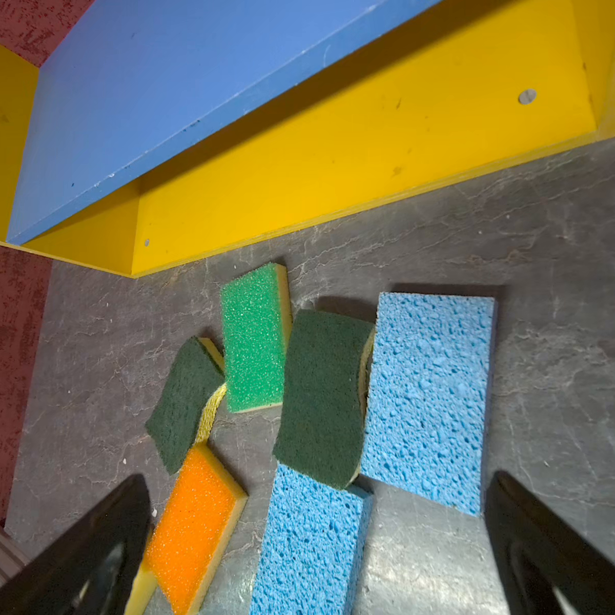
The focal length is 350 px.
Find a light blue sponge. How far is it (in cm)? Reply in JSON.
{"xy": [429, 378], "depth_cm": 22.2}
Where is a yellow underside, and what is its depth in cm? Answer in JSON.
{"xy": [412, 118], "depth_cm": 26.4}
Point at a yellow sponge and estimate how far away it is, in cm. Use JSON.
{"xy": [207, 500], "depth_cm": 30.3}
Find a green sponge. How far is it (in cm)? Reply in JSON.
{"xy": [323, 415], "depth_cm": 24.8}
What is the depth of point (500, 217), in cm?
22.8
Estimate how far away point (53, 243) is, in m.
0.389
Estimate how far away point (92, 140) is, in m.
0.269
